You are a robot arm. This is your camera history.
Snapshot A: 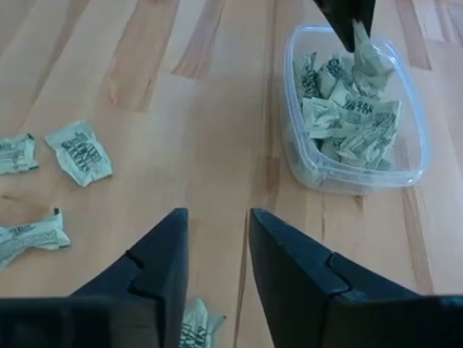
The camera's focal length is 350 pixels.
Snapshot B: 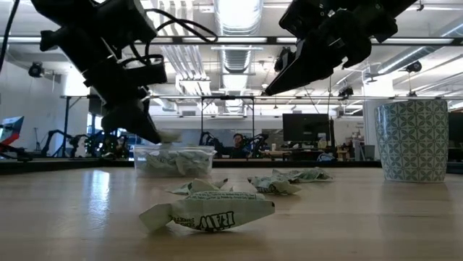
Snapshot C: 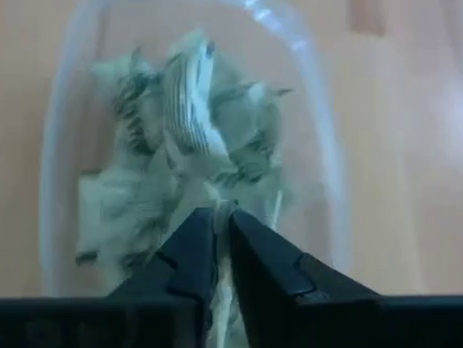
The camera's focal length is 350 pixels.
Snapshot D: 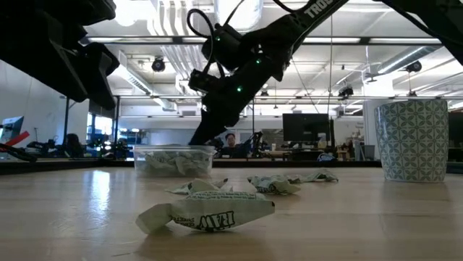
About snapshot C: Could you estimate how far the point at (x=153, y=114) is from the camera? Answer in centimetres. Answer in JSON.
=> {"estimate_cm": 12.2}
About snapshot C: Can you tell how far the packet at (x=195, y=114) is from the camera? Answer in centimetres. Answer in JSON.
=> {"estimate_cm": 11.4}
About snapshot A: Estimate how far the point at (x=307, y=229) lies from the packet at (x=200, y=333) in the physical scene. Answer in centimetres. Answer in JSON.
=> {"estimate_cm": 10.3}
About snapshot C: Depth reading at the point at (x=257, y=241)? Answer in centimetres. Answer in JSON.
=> {"estimate_cm": 8.2}
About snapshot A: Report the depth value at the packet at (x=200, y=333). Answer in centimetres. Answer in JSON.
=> {"estimate_cm": 19.9}
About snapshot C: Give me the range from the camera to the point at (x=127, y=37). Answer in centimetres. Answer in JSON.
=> {"estimate_cm": 17.9}
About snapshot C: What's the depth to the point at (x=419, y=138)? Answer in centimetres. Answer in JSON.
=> {"estimate_cm": 19.9}
